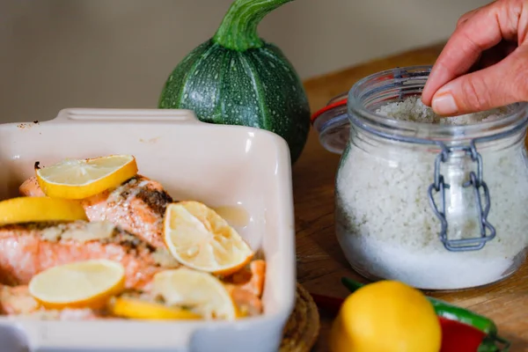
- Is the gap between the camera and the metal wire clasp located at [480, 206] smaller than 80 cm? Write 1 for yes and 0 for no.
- 1
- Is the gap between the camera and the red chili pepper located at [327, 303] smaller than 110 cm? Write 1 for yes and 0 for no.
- 1
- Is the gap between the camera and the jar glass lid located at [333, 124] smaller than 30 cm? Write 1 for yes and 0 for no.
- 0
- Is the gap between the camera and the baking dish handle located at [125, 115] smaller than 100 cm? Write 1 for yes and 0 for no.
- 1
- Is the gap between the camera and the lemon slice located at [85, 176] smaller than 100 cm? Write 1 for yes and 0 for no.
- 1
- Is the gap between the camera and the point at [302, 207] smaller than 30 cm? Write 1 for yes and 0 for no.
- 0
